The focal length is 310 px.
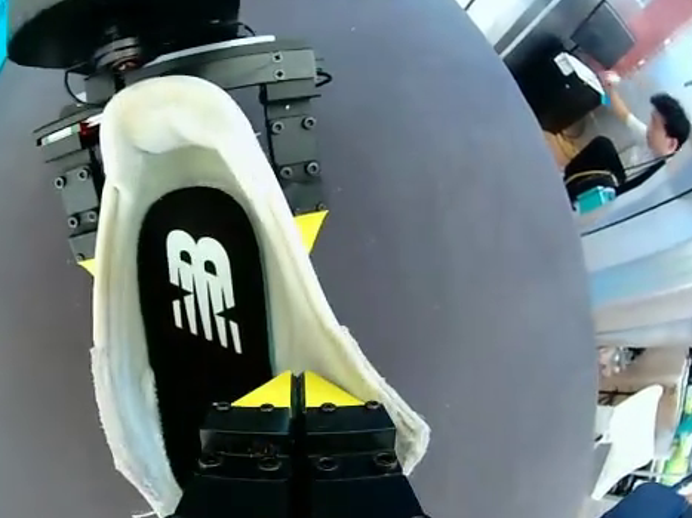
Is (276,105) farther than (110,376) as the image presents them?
Yes

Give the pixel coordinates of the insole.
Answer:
[206, 320]

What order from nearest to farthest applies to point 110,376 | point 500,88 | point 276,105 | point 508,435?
point 110,376
point 276,105
point 508,435
point 500,88

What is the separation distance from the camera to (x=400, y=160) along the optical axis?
0.23 meters

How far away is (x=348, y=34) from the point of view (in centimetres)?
25.6

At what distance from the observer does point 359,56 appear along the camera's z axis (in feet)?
0.82

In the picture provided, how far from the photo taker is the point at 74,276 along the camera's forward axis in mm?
137

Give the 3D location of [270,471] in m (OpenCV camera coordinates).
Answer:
(-0.016, 0.052, 0.062)

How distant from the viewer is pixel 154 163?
0.299ft

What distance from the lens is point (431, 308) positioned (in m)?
0.21

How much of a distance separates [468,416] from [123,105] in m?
0.27

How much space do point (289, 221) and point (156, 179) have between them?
5.7 cm

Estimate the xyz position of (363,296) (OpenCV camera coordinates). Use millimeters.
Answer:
(11, 24, 198)

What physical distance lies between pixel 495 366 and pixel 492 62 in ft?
1.25

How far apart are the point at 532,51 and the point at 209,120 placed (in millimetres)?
1921

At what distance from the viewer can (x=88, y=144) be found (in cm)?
9.6

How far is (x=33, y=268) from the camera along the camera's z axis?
12.5 cm

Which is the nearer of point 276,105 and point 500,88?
point 276,105
